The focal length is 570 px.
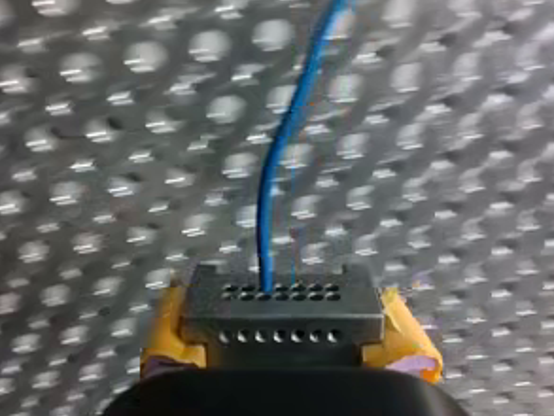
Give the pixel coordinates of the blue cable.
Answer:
(269, 184)

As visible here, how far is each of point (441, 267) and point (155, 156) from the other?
11.5 cm

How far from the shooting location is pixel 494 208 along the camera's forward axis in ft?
0.685

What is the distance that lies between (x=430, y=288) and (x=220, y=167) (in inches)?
3.78

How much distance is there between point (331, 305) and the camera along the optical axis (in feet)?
0.380

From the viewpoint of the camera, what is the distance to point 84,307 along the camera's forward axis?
220 millimetres

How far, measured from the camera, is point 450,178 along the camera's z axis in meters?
0.202

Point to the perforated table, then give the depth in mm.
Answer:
(10, 174), 193 mm

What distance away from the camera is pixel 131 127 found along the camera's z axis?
0.187m

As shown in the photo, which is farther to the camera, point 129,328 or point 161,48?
point 129,328

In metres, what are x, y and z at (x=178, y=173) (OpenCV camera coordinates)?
(-0.034, -0.012, 0.196)

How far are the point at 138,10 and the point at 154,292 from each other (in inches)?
4.03

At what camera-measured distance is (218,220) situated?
0.205 m

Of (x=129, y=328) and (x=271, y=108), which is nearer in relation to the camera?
(x=271, y=108)

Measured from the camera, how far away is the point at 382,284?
0.728 ft

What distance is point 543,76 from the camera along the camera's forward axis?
0.188 meters

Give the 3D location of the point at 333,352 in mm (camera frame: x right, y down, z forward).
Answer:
(12, 30, 116)

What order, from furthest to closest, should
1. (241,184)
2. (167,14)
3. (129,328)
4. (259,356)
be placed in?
(129,328) → (241,184) → (167,14) → (259,356)

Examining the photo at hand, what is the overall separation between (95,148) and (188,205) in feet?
0.119
